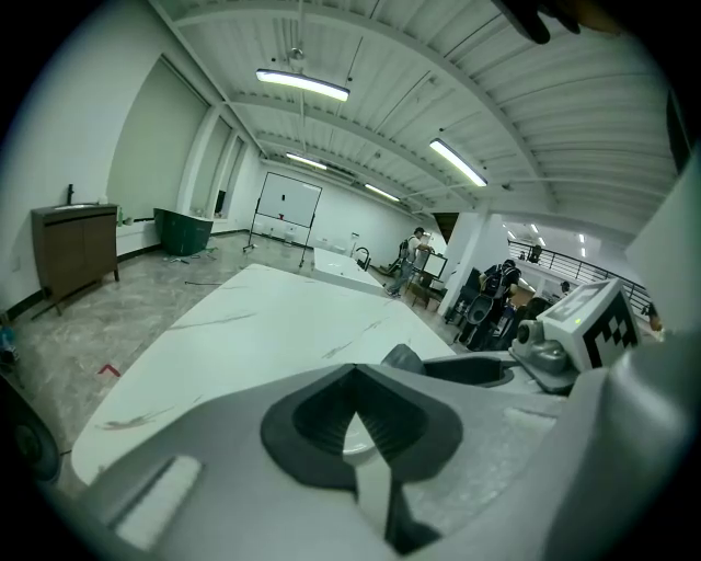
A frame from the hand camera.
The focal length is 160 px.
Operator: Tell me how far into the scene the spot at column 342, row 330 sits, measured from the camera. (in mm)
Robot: about 406 mm
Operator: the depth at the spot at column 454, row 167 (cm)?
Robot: about 247.3 cm
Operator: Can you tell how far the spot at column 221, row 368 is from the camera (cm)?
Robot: about 18.6 cm
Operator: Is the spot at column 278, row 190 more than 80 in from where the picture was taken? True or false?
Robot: true
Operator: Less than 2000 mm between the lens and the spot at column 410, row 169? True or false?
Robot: false
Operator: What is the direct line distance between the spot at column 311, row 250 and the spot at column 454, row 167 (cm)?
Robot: about 432.7 cm
